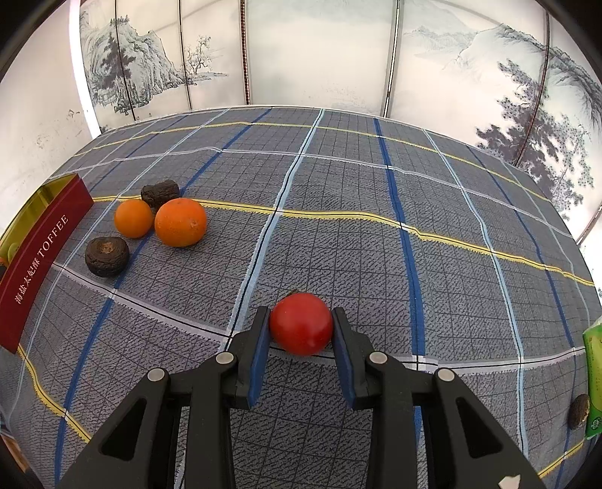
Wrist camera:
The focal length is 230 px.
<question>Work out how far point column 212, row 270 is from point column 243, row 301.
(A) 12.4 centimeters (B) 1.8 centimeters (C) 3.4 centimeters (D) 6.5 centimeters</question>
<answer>C</answer>
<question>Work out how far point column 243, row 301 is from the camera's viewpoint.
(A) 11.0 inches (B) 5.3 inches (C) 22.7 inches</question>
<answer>B</answer>
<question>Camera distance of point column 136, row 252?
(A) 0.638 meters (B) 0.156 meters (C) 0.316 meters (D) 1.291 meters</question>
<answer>B</answer>
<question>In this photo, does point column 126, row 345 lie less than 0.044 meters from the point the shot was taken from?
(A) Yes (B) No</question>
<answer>B</answer>
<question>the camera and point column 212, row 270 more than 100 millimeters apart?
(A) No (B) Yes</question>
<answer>B</answer>
